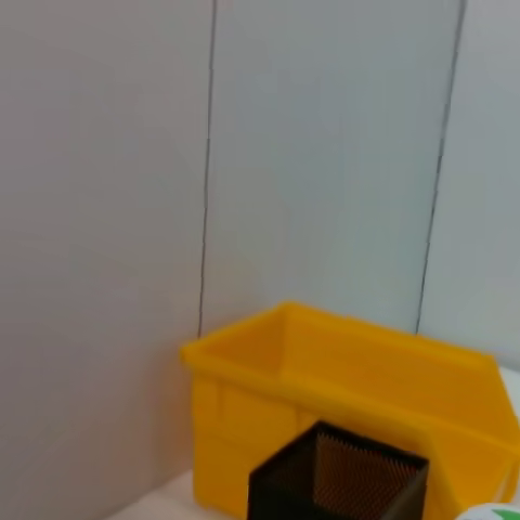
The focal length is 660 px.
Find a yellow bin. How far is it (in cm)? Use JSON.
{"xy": [295, 365], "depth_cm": 57.5}
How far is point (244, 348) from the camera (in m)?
0.522
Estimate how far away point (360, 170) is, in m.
0.657
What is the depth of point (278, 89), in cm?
51.8
